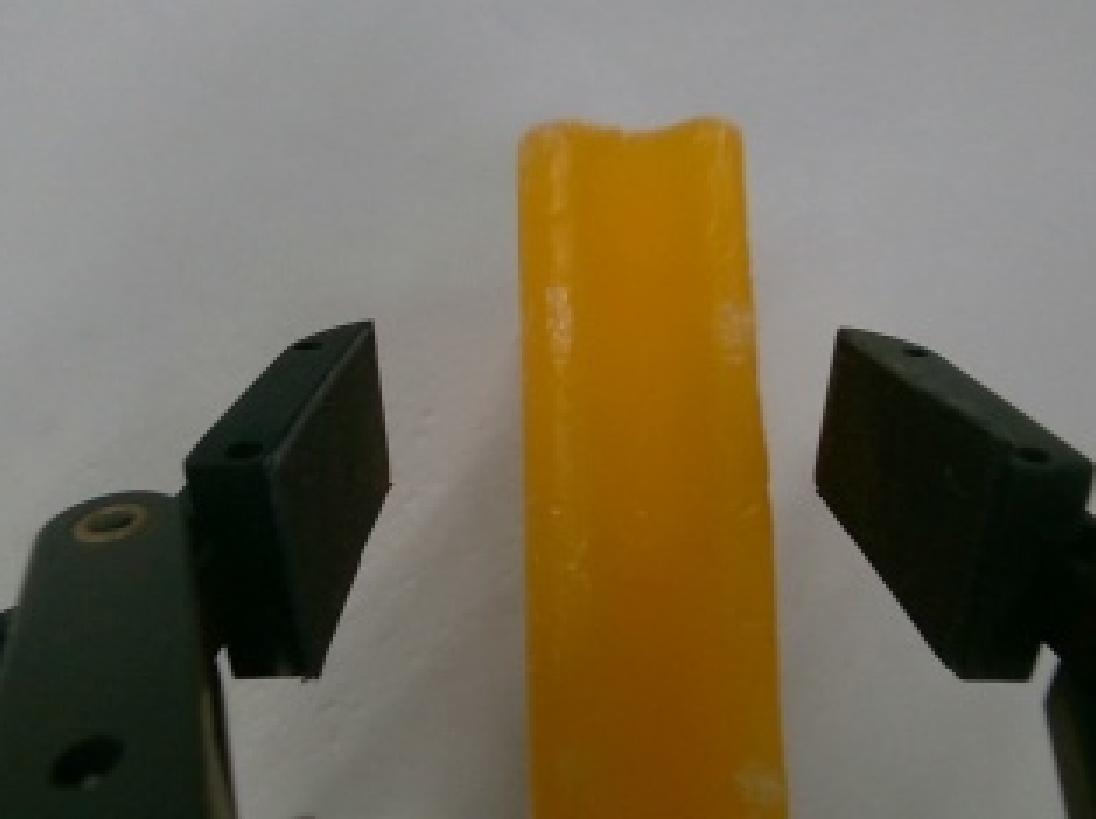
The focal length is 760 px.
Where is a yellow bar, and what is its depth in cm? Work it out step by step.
Location: (653, 694)
Edges: (527, 475), (765, 466)
Apparent size = √((765 - 527)² + (475 - 466)²) = 238 px
True size ≈ 2.9 cm
Depth = focal length · true size / apparent size = 760 · 2.9 / 238 = 9.3 cm
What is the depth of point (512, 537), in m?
0.154
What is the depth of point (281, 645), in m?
0.080
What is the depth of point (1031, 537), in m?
0.076
